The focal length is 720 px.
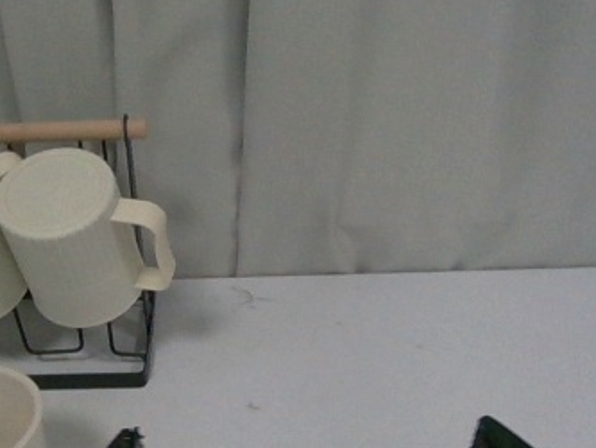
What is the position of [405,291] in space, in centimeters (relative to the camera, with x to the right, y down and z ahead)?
(9.4, 6.0, 64.3)

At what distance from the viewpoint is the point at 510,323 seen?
23.73 inches

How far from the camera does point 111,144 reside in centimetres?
50.0

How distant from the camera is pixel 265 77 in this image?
525 millimetres

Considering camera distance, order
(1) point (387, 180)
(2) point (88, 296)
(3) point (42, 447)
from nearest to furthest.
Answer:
(3) point (42, 447), (2) point (88, 296), (1) point (387, 180)

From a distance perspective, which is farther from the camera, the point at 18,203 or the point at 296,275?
the point at 296,275

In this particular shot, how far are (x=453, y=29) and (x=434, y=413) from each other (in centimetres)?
27.1

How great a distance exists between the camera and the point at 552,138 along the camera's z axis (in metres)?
0.59

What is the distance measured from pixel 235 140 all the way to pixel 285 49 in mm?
84

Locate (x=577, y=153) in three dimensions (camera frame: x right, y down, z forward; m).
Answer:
(0.222, -0.055, 0.604)

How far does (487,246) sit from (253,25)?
0.30 meters

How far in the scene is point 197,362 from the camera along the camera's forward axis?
532 millimetres

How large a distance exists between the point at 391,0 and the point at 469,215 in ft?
0.68

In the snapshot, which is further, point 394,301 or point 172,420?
point 394,301

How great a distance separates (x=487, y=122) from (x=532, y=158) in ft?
0.18

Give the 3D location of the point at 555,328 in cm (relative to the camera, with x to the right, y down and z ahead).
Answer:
(20.8, 8.6, 60.0)

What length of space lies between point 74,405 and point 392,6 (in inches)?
14.06

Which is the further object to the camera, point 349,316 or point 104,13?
point 349,316

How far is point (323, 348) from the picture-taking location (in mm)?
558

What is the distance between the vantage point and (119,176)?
1.670 ft

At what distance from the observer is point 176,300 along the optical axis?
0.61 m

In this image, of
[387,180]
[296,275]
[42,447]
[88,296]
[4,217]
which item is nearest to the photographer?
[42,447]

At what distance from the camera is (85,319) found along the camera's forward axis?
466mm
